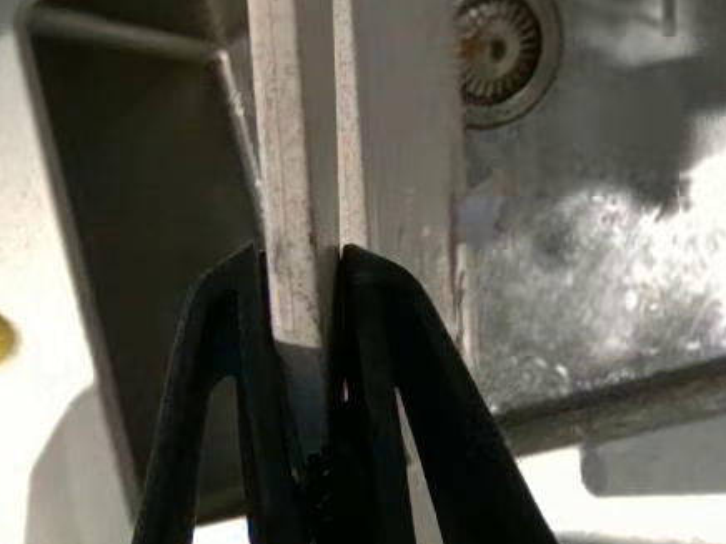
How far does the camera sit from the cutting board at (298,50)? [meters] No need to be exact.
That's 0.12 meters.
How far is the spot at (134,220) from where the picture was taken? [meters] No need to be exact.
Around 0.92 meters.
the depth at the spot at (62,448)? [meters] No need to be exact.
Roughly 0.85 meters from the viewpoint.
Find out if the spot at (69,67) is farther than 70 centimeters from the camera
yep
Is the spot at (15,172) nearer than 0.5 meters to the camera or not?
nope
